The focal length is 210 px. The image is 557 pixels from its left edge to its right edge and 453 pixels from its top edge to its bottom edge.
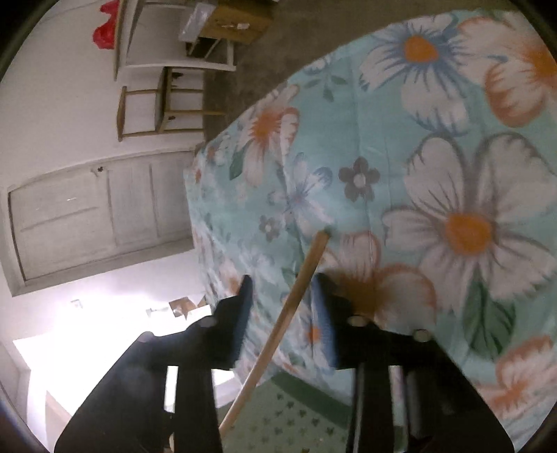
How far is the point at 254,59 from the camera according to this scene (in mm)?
820

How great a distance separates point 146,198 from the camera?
4.798ft

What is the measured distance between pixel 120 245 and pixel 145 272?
337mm

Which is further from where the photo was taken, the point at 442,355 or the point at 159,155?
the point at 159,155

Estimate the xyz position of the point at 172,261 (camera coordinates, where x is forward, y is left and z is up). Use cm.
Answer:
(148.6, 86.2, -25.0)

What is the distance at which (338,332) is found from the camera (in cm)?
6.9

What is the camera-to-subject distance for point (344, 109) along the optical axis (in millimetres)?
66

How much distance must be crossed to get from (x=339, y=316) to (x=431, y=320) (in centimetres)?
3.7

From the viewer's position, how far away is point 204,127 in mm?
1388

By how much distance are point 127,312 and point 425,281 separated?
1.895m

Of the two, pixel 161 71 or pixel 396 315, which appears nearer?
pixel 396 315

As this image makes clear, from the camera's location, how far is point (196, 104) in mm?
1297

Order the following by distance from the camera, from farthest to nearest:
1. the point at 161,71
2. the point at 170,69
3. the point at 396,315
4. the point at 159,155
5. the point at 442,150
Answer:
the point at 159,155, the point at 161,71, the point at 170,69, the point at 396,315, the point at 442,150

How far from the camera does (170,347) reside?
0.062 meters

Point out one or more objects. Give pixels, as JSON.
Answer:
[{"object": "white door", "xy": [97, 216]}, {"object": "wooden stick", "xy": [279, 328]}]

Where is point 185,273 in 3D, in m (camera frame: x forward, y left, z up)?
(1.574, 0.795, -0.356)

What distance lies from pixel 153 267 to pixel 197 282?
410 mm

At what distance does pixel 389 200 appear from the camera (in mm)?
64
